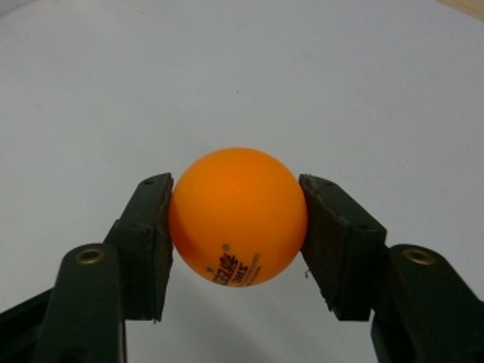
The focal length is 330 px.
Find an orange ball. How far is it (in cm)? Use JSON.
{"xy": [236, 206], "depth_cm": 7.3}
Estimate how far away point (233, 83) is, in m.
0.23
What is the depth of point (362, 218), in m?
0.07
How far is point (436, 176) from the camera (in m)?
0.20
